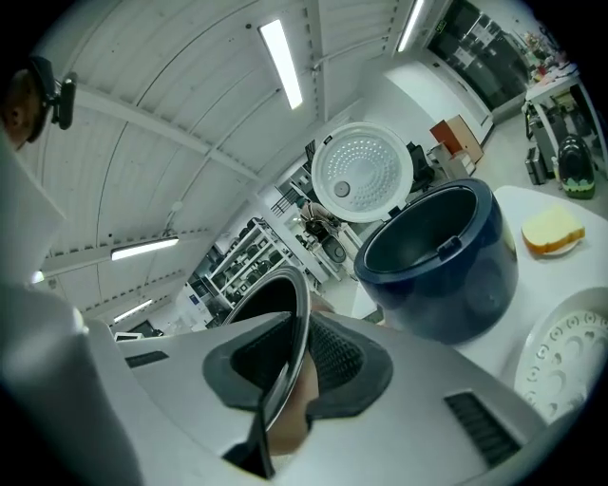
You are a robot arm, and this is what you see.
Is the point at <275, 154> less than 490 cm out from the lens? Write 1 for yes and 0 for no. 1
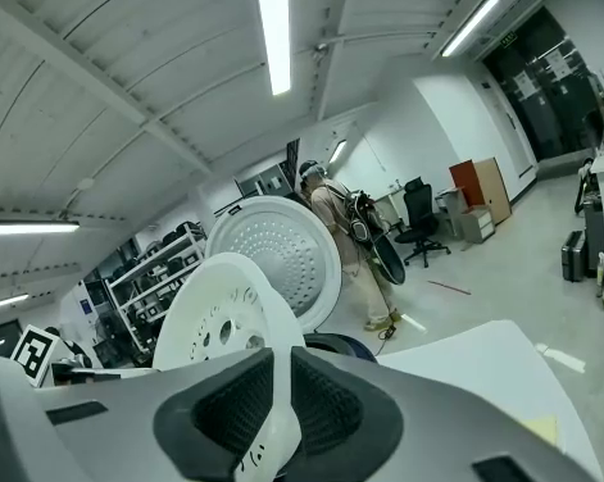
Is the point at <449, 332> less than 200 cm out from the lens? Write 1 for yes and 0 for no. 1
